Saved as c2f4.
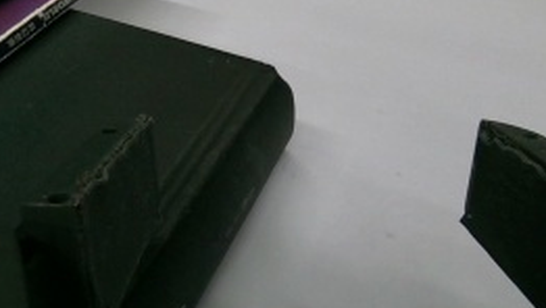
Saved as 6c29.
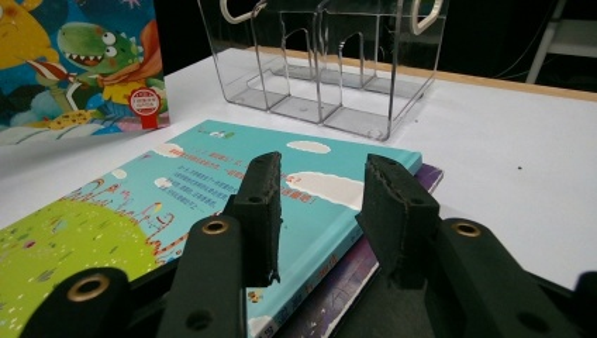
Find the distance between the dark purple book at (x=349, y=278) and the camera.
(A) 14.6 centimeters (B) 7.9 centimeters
A
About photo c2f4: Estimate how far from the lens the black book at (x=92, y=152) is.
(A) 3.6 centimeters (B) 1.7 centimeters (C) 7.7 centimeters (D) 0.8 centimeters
C
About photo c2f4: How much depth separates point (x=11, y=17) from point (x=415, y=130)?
3.3 centimeters
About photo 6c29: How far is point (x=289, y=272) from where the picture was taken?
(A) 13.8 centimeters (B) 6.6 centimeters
A
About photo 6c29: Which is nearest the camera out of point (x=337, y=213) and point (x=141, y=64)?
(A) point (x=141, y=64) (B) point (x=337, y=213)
B
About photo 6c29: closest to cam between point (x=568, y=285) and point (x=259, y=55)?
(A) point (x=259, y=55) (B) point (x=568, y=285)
B
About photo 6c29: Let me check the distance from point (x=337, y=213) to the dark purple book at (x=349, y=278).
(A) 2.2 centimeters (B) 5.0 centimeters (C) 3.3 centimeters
C
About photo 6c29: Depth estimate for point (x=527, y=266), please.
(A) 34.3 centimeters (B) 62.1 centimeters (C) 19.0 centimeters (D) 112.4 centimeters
C
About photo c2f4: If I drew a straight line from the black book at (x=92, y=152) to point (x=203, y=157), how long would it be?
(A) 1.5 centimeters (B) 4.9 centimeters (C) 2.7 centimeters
B
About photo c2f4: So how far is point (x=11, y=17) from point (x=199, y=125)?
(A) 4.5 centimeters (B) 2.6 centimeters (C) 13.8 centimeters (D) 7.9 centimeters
D
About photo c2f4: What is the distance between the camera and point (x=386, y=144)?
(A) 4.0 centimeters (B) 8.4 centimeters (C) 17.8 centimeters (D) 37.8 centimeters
C
